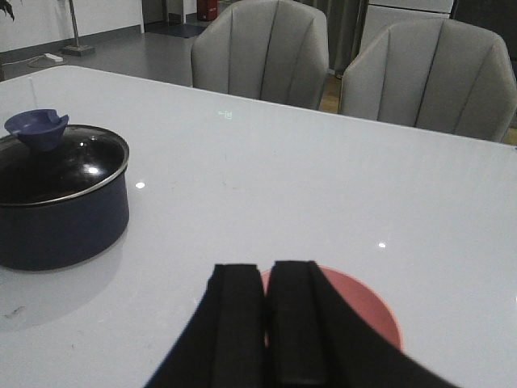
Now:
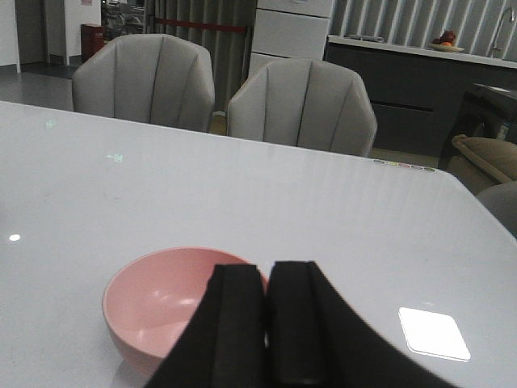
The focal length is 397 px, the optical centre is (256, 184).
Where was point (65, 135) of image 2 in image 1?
[187, 113]
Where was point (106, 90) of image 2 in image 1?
[221, 59]
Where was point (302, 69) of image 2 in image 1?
[431, 31]
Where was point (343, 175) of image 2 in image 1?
[475, 167]
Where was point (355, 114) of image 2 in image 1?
[492, 85]
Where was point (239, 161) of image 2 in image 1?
[354, 145]
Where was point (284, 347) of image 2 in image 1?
on the gripper
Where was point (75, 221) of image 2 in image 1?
[198, 209]
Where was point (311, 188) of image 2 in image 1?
[436, 182]
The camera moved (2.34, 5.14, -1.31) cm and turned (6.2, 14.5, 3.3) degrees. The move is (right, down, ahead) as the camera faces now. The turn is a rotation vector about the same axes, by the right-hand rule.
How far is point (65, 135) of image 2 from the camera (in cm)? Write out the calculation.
Match in image 1: (187, 113)
Lens distortion: small
With the camera's turn undone = (187, 113) rotated by (-6.2, -14.5, -3.3) degrees = (75, 160)
Shift in y = 160 - 135 = 25 px
Pixels from centre = 160 - 184 = -24 px
Depth = (focal length × move down - pixels from centre × move ahead) / shift = (397 × 5.14 - (-24) × (-1.31)) / 25 = (2040.58 - 31.44) / 25 = 2009.14 / 25 = 80.4 cm
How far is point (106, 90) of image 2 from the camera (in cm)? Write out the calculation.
Match in image 1: (221, 59)
Lens distortion: small
With the camera's turn undone = (221, 59) rotated by (-6.2, -14.5, -3.3) degrees = (111, 104)
Shift in y = 104 - 90 = 14 px
Pixels from centre = 104 - 184 = -80 px
Depth = (focal length × move down - pixels from centre × move ahead) / shift = (397 × 5.14 - (-80) × (-1.31)) / 14 = (2040.58 - 104.8) / 14 = 1935.78 / 14 = 138.3 cm
